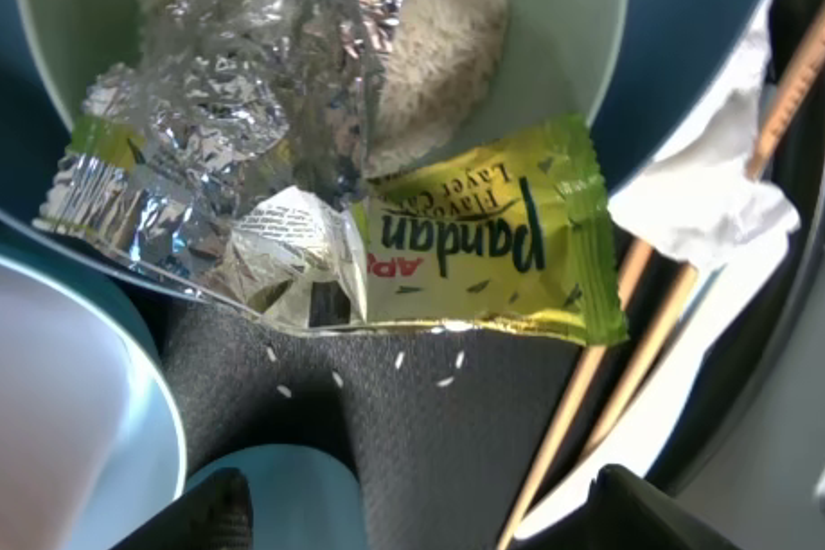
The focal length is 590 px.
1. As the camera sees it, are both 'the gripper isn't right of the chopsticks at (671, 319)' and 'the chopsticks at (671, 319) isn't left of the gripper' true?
yes
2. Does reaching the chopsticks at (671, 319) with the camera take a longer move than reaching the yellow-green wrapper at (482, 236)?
yes
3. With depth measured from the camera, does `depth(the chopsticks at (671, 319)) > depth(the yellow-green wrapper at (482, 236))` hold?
yes
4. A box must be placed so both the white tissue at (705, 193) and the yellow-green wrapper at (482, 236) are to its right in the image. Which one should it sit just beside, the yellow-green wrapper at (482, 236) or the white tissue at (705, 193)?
the yellow-green wrapper
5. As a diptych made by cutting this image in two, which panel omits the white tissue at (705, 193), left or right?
left
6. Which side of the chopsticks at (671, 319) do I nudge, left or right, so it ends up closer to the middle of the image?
right
